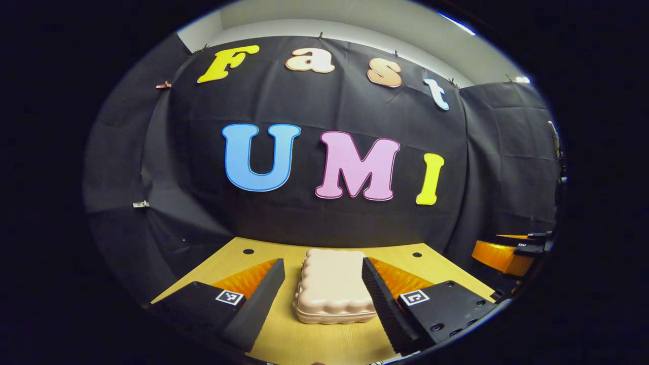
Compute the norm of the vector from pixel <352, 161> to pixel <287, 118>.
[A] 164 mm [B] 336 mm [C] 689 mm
[B] 336 mm
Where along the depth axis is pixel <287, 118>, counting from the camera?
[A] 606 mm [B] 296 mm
[A] 606 mm
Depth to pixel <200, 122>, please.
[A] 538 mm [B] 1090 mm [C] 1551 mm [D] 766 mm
[A] 538 mm
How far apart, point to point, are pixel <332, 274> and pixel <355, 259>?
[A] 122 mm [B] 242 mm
[A] 122 mm
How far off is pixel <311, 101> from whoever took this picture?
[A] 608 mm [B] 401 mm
[A] 608 mm
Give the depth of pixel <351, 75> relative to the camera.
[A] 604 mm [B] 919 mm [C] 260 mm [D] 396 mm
[A] 604 mm
